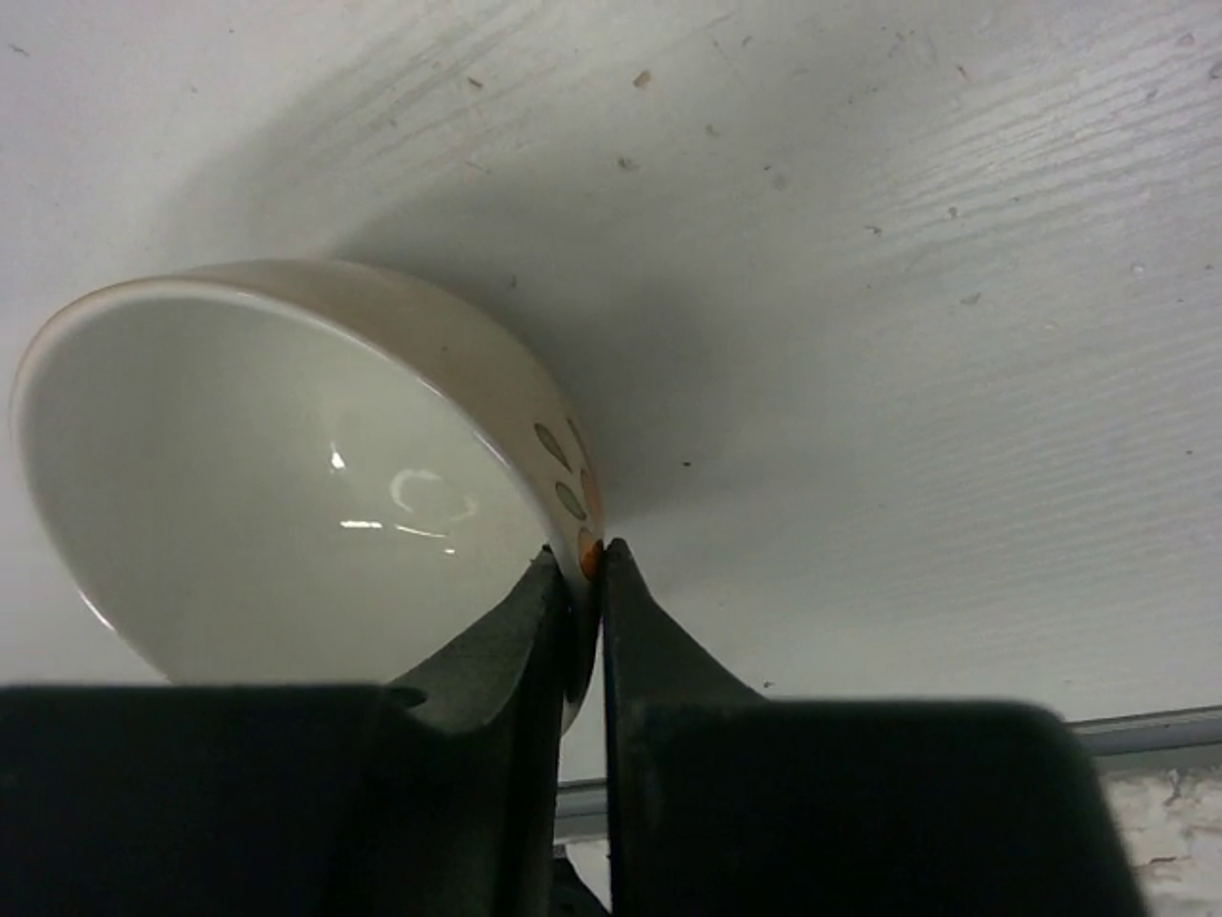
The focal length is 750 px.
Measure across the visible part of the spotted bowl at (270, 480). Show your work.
Actual span: about 10.4 cm
Edge pixels: (37, 511), (580, 433)
Span in pixels = sqrt((580 - 37)^2 + (511 - 433)^2) = 549 px
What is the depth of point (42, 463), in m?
0.13
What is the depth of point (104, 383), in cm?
13.4
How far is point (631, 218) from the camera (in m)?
0.15
